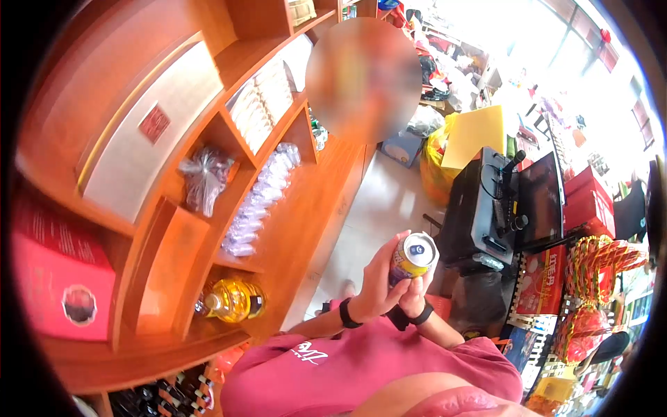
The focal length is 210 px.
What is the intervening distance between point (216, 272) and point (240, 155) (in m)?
0.569

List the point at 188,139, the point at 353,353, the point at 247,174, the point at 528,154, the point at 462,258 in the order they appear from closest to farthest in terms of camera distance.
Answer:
the point at 188,139
the point at 353,353
the point at 247,174
the point at 462,258
the point at 528,154

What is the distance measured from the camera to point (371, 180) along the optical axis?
183.9 centimetres

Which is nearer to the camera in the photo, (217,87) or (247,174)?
(217,87)

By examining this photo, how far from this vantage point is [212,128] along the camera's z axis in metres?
0.517

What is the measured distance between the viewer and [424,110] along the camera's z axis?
1.417 meters

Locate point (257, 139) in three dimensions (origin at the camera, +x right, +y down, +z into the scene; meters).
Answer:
(-0.241, -0.209, 0.578)

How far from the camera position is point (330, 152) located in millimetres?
1099

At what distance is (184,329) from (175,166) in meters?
0.477

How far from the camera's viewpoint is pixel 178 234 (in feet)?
1.323

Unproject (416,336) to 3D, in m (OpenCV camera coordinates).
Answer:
(0.176, 0.288, 0.398)

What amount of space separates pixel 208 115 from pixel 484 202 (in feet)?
3.371

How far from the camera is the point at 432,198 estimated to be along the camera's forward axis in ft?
5.472

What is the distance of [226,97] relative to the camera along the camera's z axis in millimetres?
355

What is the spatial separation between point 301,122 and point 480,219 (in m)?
0.937

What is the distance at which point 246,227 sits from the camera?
841mm

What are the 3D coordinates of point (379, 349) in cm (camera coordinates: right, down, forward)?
(8.2, 28.0, 35.2)

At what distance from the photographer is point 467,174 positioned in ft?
3.321

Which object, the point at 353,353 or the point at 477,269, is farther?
the point at 477,269

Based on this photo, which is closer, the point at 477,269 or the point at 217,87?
the point at 217,87

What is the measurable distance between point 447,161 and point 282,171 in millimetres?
1171

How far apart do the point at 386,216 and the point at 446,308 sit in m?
0.894

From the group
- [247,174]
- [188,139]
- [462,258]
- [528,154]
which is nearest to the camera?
[188,139]
